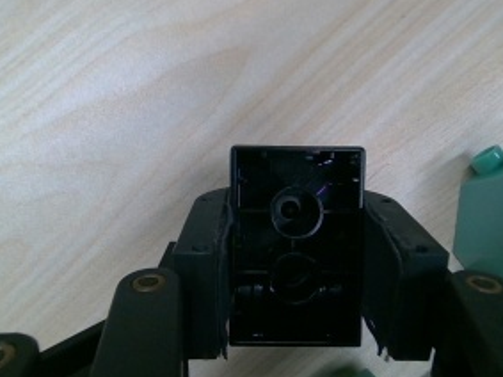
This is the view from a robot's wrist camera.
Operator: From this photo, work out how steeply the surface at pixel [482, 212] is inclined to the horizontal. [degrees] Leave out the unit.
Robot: 90
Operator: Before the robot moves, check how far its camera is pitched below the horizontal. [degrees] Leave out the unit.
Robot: 84
